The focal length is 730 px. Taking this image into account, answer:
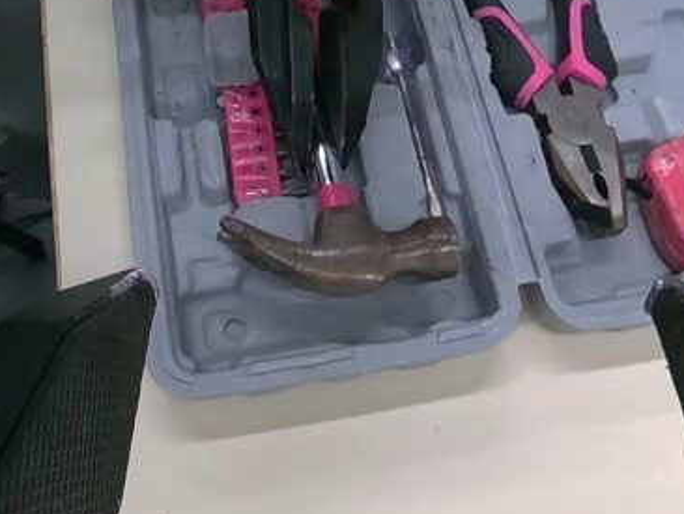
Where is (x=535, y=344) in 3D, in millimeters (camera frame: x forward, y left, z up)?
(253, -67, -31)

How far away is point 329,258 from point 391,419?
58 mm

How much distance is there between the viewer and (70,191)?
0.266 meters

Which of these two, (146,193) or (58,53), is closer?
(146,193)

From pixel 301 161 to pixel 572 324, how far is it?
0.349 feet

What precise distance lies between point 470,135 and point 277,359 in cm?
10.7

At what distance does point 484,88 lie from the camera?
27.3 centimetres

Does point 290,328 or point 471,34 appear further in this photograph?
point 471,34

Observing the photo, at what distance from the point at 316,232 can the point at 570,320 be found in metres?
0.089

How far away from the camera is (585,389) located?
0.249 metres

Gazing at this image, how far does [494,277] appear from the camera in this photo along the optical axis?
0.245 meters

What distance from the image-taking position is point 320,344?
9.51 inches

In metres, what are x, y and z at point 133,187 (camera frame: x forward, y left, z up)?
(0.254, 0.072, 0.024)

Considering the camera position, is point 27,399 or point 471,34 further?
point 471,34

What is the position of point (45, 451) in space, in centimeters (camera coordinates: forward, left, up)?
(6.7, 2.7, -1.8)

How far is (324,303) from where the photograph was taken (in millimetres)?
247

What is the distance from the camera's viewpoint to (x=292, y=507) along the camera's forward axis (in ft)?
0.755

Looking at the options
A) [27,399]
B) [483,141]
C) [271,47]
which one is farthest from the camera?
[483,141]

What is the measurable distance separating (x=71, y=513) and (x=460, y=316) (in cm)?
18.5

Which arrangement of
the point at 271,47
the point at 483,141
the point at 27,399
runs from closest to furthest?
1. the point at 27,399
2. the point at 271,47
3. the point at 483,141

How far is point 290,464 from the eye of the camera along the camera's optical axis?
0.769ft

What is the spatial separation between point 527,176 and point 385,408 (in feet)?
0.320

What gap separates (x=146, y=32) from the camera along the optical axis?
288 millimetres
